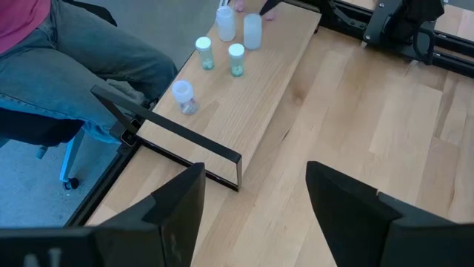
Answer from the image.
How far away along the pointing direction is the bottle at [183, 91] from the gripper fingertips?
270 millimeters

Gripper needs to go left or right to reach the bottle at [183, 91]?
left

